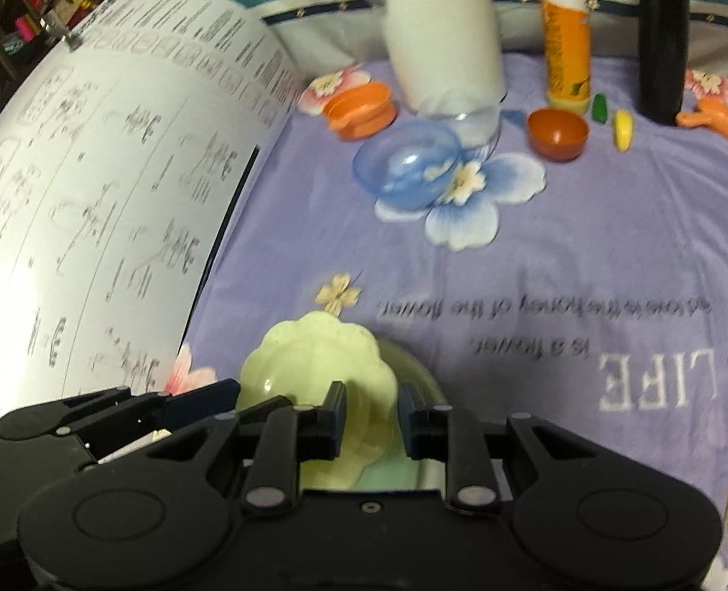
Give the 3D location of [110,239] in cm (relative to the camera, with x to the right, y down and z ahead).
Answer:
(-28.1, -6.4, 32.4)

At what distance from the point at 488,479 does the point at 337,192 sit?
360 millimetres

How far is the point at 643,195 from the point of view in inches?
10.03

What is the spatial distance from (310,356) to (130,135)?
0.377m

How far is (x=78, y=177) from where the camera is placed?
301 millimetres

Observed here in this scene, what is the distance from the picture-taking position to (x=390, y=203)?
1.051ft

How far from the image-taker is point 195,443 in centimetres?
7.7

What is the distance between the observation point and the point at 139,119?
341mm

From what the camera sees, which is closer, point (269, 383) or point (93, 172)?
point (269, 383)

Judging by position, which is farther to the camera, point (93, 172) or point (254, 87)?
point (254, 87)

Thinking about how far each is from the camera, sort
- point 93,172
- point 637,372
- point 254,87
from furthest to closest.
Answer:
point 254,87 → point 93,172 → point 637,372

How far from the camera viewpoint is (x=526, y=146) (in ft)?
1.088

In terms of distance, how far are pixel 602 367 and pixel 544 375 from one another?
0.044 m

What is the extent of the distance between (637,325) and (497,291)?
4.53 inches

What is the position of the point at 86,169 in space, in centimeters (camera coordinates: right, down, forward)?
(-32.4, -14.9, 30.6)

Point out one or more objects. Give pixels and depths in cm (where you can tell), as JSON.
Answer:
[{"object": "pale yellow scalloped dish", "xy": [308, 358], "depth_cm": 17.3}, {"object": "big white printed sheet", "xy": [91, 204], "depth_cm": 31.0}, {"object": "larger pale green plate", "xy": [417, 372]}, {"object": "small orange bowl", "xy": [557, 131], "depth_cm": 30.5}, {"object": "clear blue bowl", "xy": [405, 162]}]

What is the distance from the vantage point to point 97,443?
12.3 centimetres

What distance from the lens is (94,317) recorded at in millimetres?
309
